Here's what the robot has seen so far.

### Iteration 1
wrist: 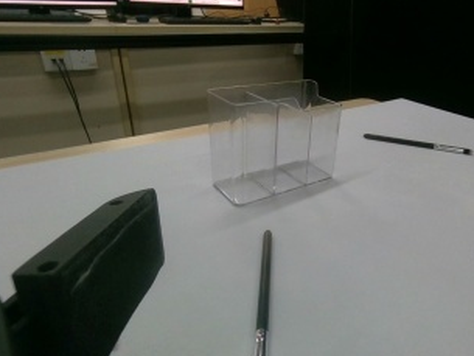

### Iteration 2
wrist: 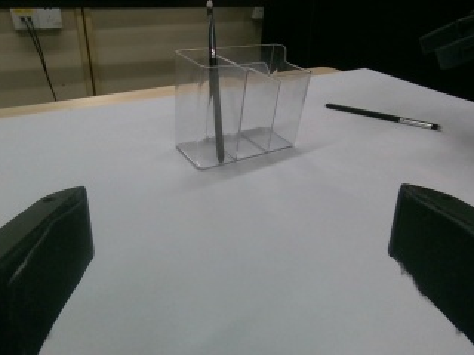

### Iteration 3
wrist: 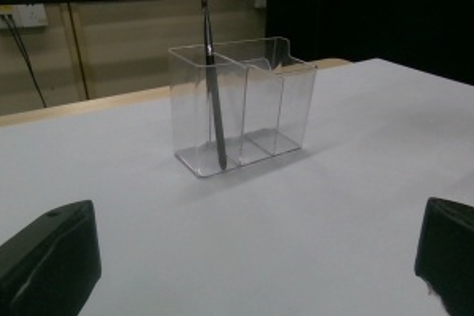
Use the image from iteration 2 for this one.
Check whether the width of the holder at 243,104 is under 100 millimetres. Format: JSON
{"answer": false}
